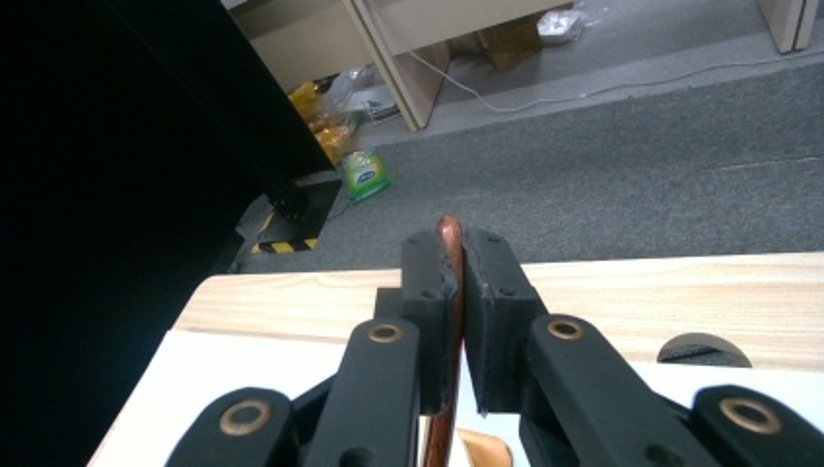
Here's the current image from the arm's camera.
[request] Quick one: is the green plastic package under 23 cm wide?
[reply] Yep
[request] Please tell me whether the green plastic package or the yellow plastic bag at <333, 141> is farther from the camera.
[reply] yellow plastic bag
